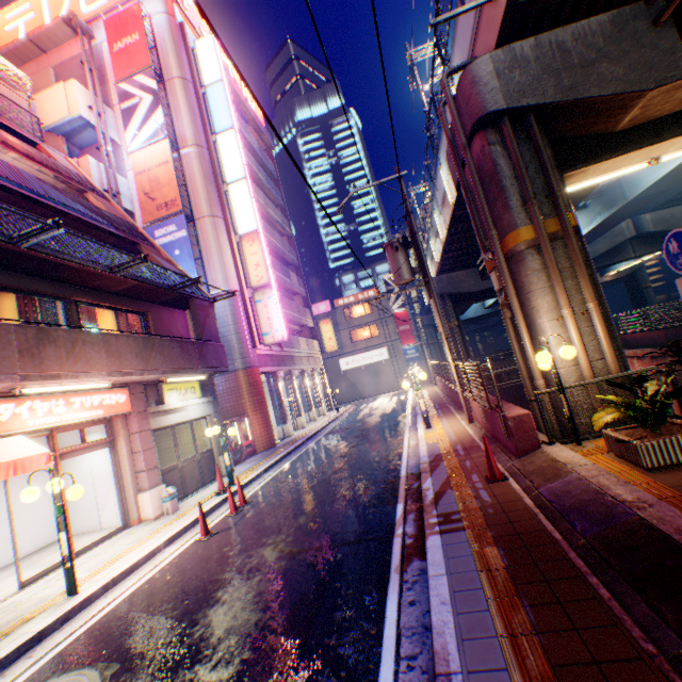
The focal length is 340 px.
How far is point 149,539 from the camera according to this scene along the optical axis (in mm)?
8445

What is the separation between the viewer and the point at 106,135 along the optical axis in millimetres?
19391

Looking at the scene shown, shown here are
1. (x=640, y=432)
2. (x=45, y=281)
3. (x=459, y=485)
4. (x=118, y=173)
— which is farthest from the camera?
(x=118, y=173)

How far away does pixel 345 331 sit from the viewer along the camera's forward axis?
142 ft

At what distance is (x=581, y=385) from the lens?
23.9ft

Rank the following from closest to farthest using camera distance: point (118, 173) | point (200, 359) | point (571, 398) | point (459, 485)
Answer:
point (459, 485) < point (571, 398) < point (200, 359) < point (118, 173)

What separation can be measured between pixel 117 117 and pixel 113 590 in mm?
25528

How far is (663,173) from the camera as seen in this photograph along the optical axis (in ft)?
49.4

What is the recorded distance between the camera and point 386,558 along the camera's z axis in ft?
17.4

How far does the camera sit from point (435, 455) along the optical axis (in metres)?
9.38

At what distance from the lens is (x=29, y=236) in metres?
7.32

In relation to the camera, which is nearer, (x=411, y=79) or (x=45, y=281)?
(x=45, y=281)

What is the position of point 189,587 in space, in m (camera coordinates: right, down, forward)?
(-2.66, 4.33, 5.98)

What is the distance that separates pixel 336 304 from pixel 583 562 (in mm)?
40562

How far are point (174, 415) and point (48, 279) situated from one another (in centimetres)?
547

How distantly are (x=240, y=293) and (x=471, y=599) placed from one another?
18400 millimetres

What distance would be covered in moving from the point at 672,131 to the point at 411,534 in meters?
11.4

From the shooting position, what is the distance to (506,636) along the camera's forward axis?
10.3 feet

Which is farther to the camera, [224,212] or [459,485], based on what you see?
[224,212]

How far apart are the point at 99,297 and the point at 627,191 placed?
78.9 feet

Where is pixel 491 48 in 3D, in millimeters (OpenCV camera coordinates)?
(3624, -7030, 8195)

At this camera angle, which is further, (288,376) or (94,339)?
(288,376)

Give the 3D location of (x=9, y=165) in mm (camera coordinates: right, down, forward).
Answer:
(-10525, -5558, 10812)
